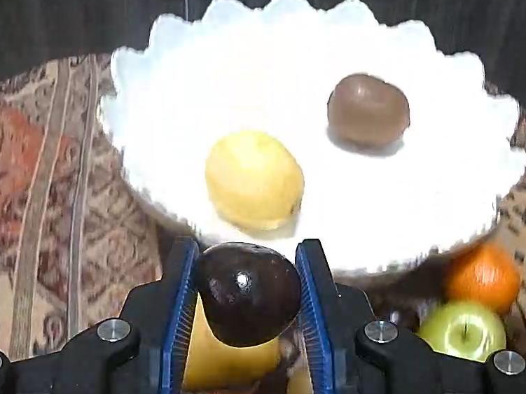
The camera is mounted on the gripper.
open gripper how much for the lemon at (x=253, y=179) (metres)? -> 0.054 metres
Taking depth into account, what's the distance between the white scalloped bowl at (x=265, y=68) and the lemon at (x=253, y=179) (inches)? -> 6.7 inches
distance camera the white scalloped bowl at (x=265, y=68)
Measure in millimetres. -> 380 millimetres
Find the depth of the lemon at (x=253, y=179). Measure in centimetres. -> 23.4 centimetres
